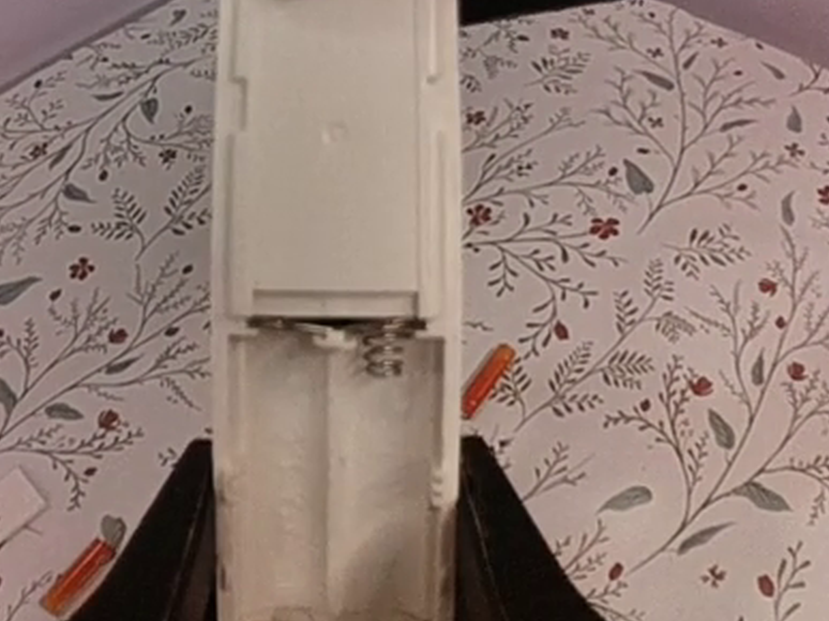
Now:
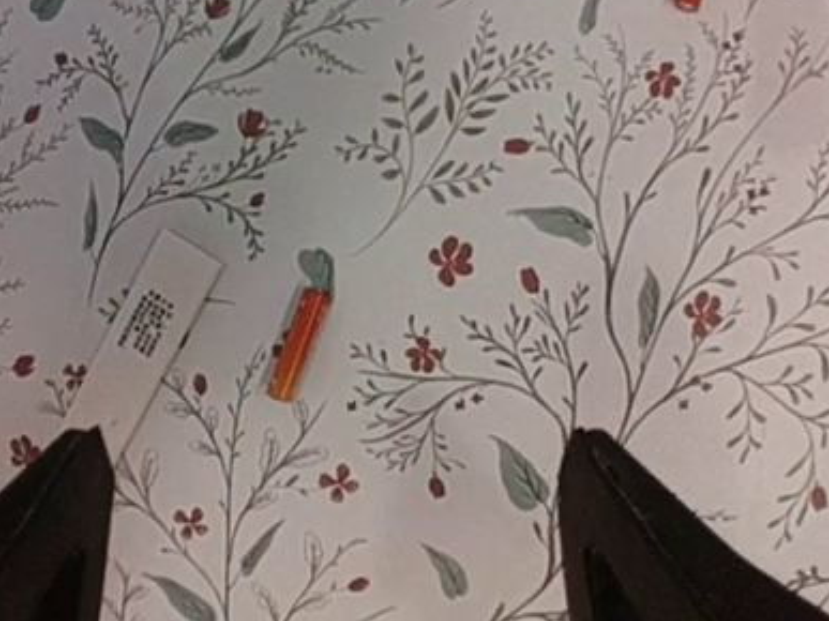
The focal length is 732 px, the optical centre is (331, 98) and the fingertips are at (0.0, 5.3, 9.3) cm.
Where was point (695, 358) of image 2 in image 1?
out of view
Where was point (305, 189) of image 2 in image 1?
[126, 475]
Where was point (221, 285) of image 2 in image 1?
[40, 520]
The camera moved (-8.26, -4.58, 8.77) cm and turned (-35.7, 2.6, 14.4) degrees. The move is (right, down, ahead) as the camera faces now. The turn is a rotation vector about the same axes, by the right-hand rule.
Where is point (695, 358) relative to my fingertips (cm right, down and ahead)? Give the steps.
In image 1: out of view, so can't triangulate
Estimated depth ≈ 23.0 cm
Right of the camera ≈ 13.1 cm
Down from the camera ≈ 9.4 cm
From the fingertips = (right, down, depth) - fingertips = (13.1, 9.4, 23.0) - (0.0, 5.3, 9.3) = (13.1, 4.1, 13.7) cm
Between the fingers? no
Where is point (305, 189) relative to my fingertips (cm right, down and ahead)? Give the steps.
In image 1: (126, 475)
Lens distortion: too large to triangulate
Estimated depth ≈ 27.5 cm
Right of the camera = (x - centre x) · depth / focal length = (305 - 331) · 27.5 / 732 = -1.0 cm
Down from the camera = (y - centre y) · depth / focal length = (189 - 98) · 27.5 / 732 = 3.4 cm
From the fingertips = (right, down, depth) - fingertips = (-1.0, 3.4, 27.5) - (0.0, 5.3, 9.3) = (-1.0, -1.9, 18.2) cm
Between the fingers? no
